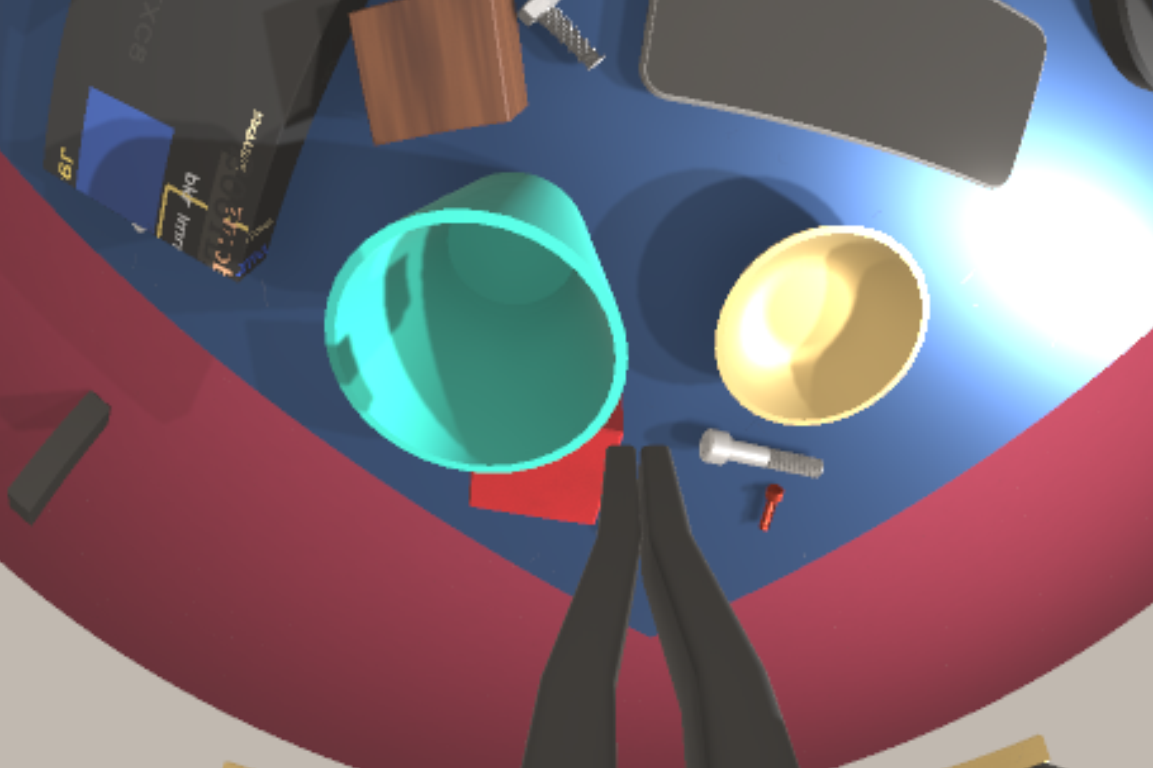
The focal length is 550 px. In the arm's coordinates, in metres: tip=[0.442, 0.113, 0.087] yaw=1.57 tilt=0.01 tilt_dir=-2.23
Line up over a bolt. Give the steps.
Bolt: at (558, 26)
Where the gripper would land: (621, 277)
Gap right in the image ≈ -0.023 m
Gap up in the image ≈ 0.093 m
Image right, in the arm's axes = (cos(yaw), sin(yaw)) = (cos(1.57), sin(1.57)) = (0.001, 1.000)
Image up, in the arm's axes = (-sin(yaw), cos(yaw)) = (-1.000, 0.001)
Move = gap right · image right + gap up · image up = -0.023 · (0.001, 1.000) + 0.093 · (-1.000, 0.001) = (-0.093, -0.023) m
Goal = tip + move = (0.442, 0.113) + (-0.093, -0.023) = (0.349, 0.090) m
Length of the move = √((-0.093)² + (-0.023)²) = 0.096 m
Lined up to begin with (within 0.02 m)? 0.096 ≥ 0.02, so no
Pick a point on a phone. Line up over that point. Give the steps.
Phone: at (837, 36)
Where the gripper would land: (621, 277)
Gap right in the image ≈ 0.067 m
Gap up in the image ≈ 0.099 m
Image right, in the arm's axes = (cos(yaw), sin(yaw)) = (cos(1.57), sin(1.57)) = (0.001, 1.000)
Image up, in the arm's axes = (-sin(yaw), cos(yaw)) = (-1.000, 0.001)
Move = gap right · image right + gap up · image up = 0.067 · (0.001, 1.000) + 0.099 · (-1.000, 0.001) = (-0.099, 0.067) m
Goal = tip + move = (0.442, 0.113) + (-0.099, 0.067) = (0.343, 0.180) m
Length of the move = √((-0.099)² + 0.067²) = 0.120 m
Lined up to begin with (within 0.02 m)? 0.120 ≥ 0.02, so no
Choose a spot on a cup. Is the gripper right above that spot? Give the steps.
Cup: at (480, 328)
Where the gripper would land: (621, 277)
Gap right in the image ≈ -0.052 m
Gap up in the image ≈ -0.011 m
Image right, in the arm's axes = (cos(yaw), sin(yaw)) = (cos(1.57), sin(1.57)) = (0.001, 1.000)
Image up, in the arm's axes = (-sin(yaw), cos(yaw)) = (-1.000, 0.001)
Move = gap right · image right + gap up · image up = -0.052 · (0.001, 1.000) + (-0.011) · (-1.000, 0.001) = (0.011, -0.052) m
Goal = tip + move = (0.442, 0.113) + (0.011, -0.052) = (0.453, 0.061) m
Length of the move = √(0.011² + (-0.052)²) = 0.053 m
Lined up (within 0.02 m)? 0.053 ≥ 0.02, so no
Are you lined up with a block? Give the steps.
Block: at (439, 62)
Where the gripper would land: (621, 277)
Gap right in the image ≈ -0.053 m
Gap up in the image ≈ 0.084 m
Image right, in the arm's axes = (cos(yaw), sin(yaw)) = (cos(1.57), sin(1.57)) = (0.001, 1.000)
Image up, in the arm's axes = (-sin(yaw), cos(yaw)) = (-1.000, 0.001)
Move = gap right · image right + gap up · image up = -0.053 · (0.001, 1.000) + 0.084 · (-1.000, 0.001) = (-0.084, -0.053) m
Goal = tip + move = (0.442, 0.113) + (-0.084, -0.053) = (0.358, 0.060) m
Length of the move = √((-0.084)² + (-0.053)²) = 0.099 m
Lined up (within 0.02 m)? 0.099 ≥ 0.02, so no
